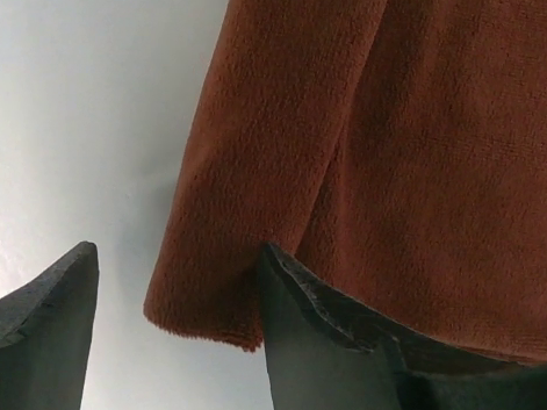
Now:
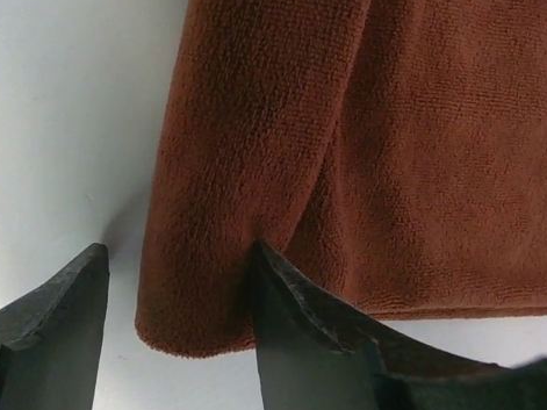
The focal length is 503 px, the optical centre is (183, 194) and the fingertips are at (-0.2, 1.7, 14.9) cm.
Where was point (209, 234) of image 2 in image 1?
[218, 226]
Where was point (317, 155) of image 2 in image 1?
[317, 161]
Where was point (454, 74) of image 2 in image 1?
[467, 118]
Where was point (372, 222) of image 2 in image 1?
[382, 247]
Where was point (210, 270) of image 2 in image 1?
[222, 259]
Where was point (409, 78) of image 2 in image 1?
[420, 117]
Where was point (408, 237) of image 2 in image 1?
[417, 265]
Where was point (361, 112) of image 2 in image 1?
[375, 142]
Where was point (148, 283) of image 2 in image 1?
[162, 267]
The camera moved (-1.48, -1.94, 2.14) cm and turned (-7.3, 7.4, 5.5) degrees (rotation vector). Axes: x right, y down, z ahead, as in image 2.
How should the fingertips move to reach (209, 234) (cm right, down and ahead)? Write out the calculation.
Match in image 1: (218, 226)
Lens distortion: small
Without the rotation = (218, 226) rotated by (7.3, -7.4, -5.5) degrees = (153, 161)
Disparity in y = 161 - 234 = -73 px
Pixels from centre = 161 - 194 = -33 px
Depth = (focal length · move down - pixels from centre · move ahead) / disparity = (503 · (-1.94) - (-33) · 2.14) / (-73) = (-975.82 - (-70.62)) / (-73) = -905.2 / (-73) = 12.4 cm
Right of the camera = (x - centre x) · depth / focal length = (209 - 183) · 12.4 / 503 = 0.6 cm
Down from the camera = (y - centre y) · depth / focal length = (234 - 194) · 12.4 / 503 = 1.0 cm
Offset = (right, down, depth) - fingertips = (0.6, 1.0, 12.4) - (-0.2, 1.7, 14.9) = (0.8, -0.7, -2.5) cm
Is that point where the fingertips would close? no
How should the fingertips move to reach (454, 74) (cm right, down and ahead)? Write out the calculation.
Match in image 1: (467, 118)
Lens distortion: small
Without the rotation = (467, 118) rotated by (7.3, -7.4, -5.5) degrees = (383, 34)
Disparity in x = 383 - 454 = -71 px
Pixels from centre = 383 - 183 = 200 px
Depth = (focal length · move right - pixels from centre · move ahead) / disparity = (503 · (-1.48) - 200 · 2.14) / (-71) = (-744.44 - 428) / (-71) = -1172.44 / (-71) = 16.5 cm
Right of the camera = (x - centre x) · depth / focal length = (454 - 183) · 16.5 / 503 = 8.9 cm
Down from the camera = (y - centre y) · depth / focal length = (74 - 194) · 16.5 / 503 = -3.9 cm
Offset = (right, down, depth) - fingertips = (8.9, -3.9, 16.5) - (-0.2, 1.7, 14.9) = (9.1, -5.6, 1.6) cm
Is that point where the fingertips would close? no
